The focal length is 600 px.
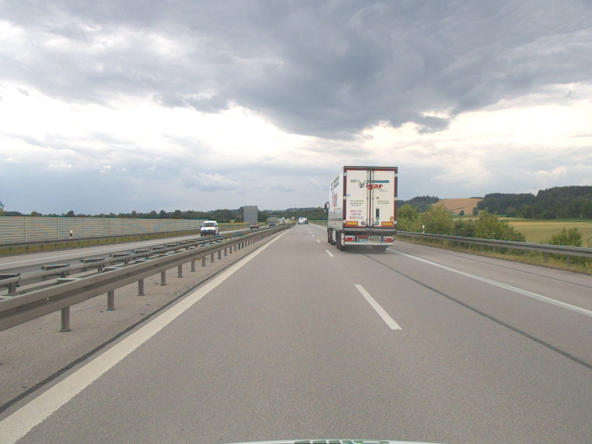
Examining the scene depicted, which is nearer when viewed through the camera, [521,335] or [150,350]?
[150,350]

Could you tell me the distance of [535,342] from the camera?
7588mm

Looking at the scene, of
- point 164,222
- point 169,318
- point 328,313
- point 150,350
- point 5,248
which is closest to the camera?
point 150,350

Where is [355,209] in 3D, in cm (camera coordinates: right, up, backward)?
(274, 55, -2742)

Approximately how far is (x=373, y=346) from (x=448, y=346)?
926mm

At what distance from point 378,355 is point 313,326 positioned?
6.28 ft

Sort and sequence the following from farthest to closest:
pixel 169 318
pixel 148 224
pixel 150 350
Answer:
1. pixel 148 224
2. pixel 169 318
3. pixel 150 350

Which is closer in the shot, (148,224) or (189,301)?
(189,301)

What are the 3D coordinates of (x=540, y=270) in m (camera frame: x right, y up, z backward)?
(7.71, -1.46, -18.69)

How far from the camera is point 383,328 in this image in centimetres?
853

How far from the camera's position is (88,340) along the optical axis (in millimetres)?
7575

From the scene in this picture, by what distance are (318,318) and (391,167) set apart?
61.7ft

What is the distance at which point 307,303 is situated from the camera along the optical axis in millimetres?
10995

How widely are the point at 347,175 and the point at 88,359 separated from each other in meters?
21.2

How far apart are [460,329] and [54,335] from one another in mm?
5588

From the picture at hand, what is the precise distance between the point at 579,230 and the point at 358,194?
41.0 feet

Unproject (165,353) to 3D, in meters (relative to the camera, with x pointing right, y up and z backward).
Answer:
(-1.49, -1.43, -6.88)

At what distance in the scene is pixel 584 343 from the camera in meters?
7.44

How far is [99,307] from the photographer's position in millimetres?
10638

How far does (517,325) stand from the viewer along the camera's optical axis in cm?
903

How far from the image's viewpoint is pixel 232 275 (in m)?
16.4

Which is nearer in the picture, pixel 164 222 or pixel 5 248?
pixel 5 248

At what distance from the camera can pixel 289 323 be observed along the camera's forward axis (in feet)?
29.2
